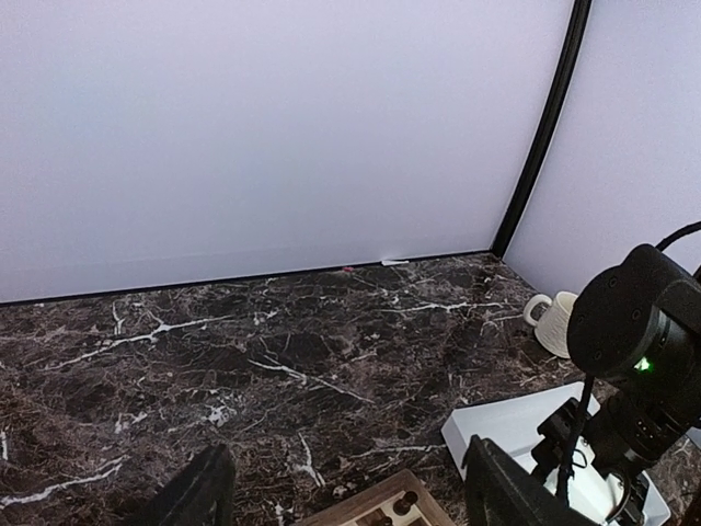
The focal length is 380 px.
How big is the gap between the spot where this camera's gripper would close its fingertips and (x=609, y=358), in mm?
131

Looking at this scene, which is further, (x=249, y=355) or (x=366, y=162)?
(x=366, y=162)

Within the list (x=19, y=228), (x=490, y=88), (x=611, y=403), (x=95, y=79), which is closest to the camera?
(x=611, y=403)

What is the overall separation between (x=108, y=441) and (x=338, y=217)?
1.658ft

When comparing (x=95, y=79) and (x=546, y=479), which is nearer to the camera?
(x=546, y=479)

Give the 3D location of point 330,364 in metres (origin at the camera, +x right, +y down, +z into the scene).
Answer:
(-0.015, 0.134, 0.496)

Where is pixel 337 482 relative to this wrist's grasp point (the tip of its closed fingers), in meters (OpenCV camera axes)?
(-0.006, 0.176, 0.259)

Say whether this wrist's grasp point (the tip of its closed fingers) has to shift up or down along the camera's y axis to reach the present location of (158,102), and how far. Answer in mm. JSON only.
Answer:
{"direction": "up", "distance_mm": 267}

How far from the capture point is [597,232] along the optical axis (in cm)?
69.8

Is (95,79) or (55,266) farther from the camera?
(55,266)

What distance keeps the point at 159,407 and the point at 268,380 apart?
0.141 meters

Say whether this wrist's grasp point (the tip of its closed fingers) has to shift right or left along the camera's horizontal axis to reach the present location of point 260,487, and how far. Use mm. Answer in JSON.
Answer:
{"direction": "left", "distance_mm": 85}

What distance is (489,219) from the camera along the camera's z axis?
87.1 cm

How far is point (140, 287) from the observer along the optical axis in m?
0.560

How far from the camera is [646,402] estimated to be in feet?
0.525

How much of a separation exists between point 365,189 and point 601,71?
60.9 cm

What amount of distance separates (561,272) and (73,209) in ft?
3.210

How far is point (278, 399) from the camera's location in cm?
43.0

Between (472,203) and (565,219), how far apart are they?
23.4 cm

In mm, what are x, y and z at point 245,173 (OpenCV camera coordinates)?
(-143, -136, 542)

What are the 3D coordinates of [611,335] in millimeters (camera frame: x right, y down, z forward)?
(128, 34, 143)

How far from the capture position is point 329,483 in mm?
349

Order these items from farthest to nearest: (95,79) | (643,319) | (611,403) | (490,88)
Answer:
(490,88), (95,79), (611,403), (643,319)

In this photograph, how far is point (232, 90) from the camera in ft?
1.517

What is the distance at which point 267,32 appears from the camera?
1.424 ft

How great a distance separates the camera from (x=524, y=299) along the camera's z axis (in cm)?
73.6

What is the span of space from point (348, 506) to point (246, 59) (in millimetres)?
541
